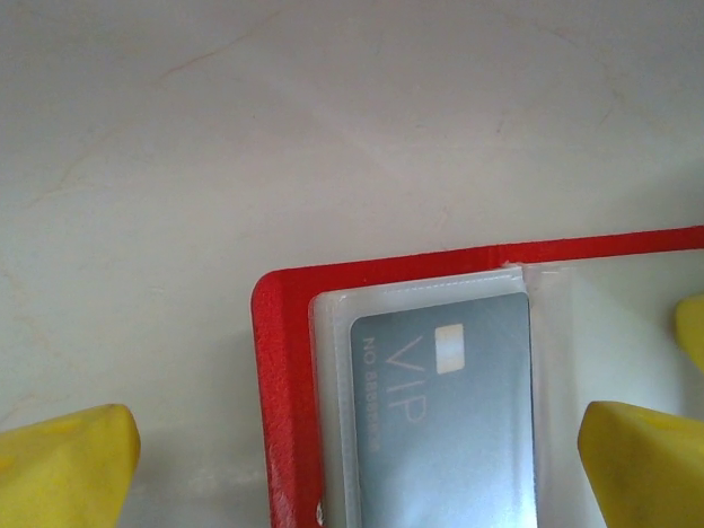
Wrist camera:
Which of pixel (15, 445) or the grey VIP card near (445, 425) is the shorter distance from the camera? pixel (15, 445)
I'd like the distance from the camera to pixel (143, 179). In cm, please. 11.7 centimetres
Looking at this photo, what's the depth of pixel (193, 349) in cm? 12.1 centimetres
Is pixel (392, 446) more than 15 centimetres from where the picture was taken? no
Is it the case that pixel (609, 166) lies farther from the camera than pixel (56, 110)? yes
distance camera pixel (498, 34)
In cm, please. 13.0 centimetres
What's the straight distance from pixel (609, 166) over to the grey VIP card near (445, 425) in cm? 9.5 centimetres
